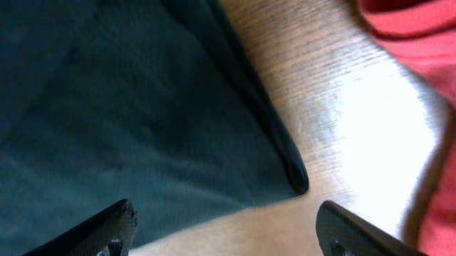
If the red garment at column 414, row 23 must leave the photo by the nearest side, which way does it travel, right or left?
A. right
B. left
A
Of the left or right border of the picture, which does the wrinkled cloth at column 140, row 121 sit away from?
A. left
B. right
B
